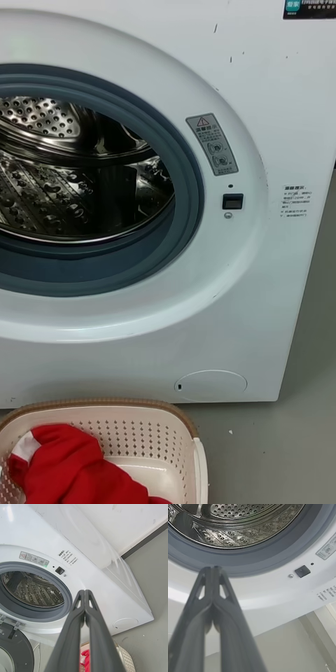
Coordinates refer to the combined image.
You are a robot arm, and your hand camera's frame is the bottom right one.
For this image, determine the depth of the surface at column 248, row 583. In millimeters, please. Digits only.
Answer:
427
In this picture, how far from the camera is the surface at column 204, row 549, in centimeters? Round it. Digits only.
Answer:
43
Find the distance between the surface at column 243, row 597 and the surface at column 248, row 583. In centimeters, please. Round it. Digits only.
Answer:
4
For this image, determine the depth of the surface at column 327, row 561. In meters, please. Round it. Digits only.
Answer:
0.39
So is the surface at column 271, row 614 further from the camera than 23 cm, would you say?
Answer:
yep
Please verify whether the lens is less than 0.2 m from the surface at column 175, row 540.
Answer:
nope
